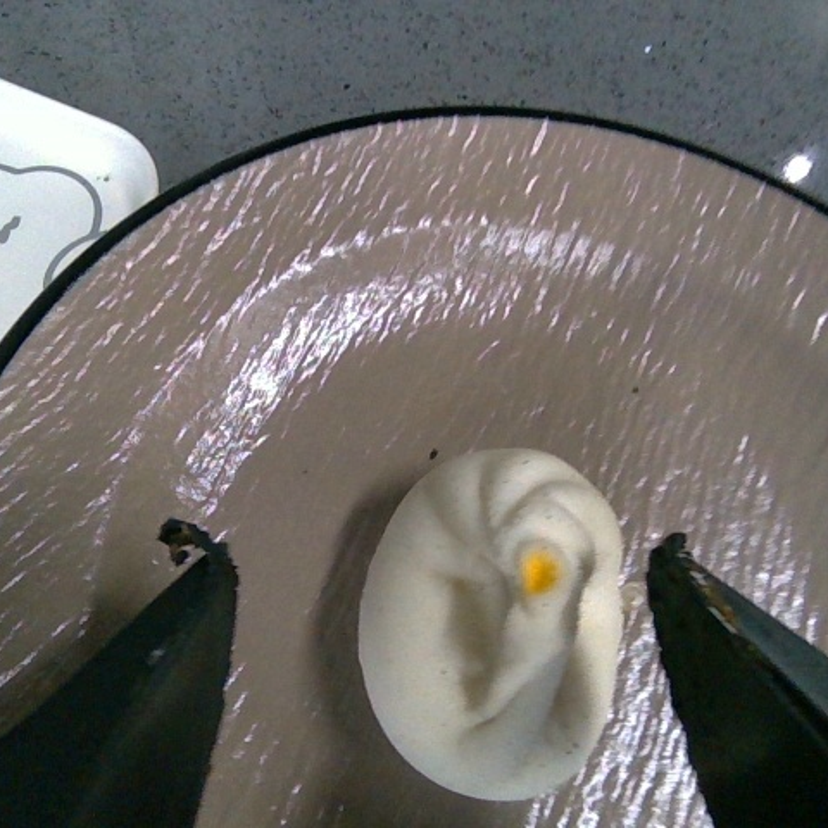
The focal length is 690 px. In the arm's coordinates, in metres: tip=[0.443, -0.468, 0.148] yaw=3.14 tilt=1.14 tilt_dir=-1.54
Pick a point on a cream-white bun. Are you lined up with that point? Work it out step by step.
Cream-white bun: pixel (489, 599)
Spot straight below the gripper: (433, 593)
Offset right in the picture ≈ 0.008 m
Offset up in the picture ≈ -0.002 m
Picture right, in the arm's axes = (cos(yaw), sin(yaw)) = (cos(3.14), sin(3.14)) = (-1.000, 0.002)
Picture up, in the arm's axes = (-sin(yaw), cos(yaw)) = (-0.002, -1.000)
Move = offset right × picture right + offset up × picture up = 0.008 × (-1.000, 0.002) + (-0.002) × (-0.002, -1.000) = (-0.008, 0.002) m
Target = tip + move = (0.443, -0.468) + (-0.008, 0.002) = (0.435, -0.466) m
Distance to move = √((-0.008)² + 0.002²) = 0.008 m
Lined up (within 0.02 m)? 0.008 < 0.02, so yes
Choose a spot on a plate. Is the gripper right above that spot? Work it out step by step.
Plate: pixel (373, 301)
Spot straight below the gripper: (433, 593)
Offset right in the picture ≈ -0.011 m
Offset up in the picture ≈ 0.075 m
Picture right, in the arm's axes = (cos(yaw), sin(yaw)) = (cos(3.14), sin(3.14)) = (-1.000, 0.002)
Picture up, in the arm's axes = (-sin(yaw), cos(yaw)) = (-0.002, -1.000)
Move = offset right × picture right + offset up × picture up = -0.011 × (-1.000, 0.002) + 0.075 × (-0.002, -1.000) = (0.011, -0.075) m
Target = tip + move = (0.443, -0.468) + (0.011, -0.075) = (0.454, -0.543) m
Distance to move = √(0.011² + (-0.075)²) = 0.076 m
Lined up (within 0.02 m)? 0.076 ≥ 0.02, so no
